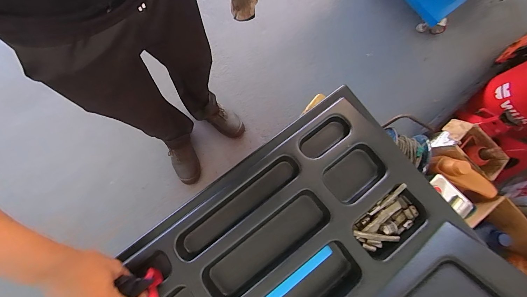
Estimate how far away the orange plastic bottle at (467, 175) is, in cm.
97.2
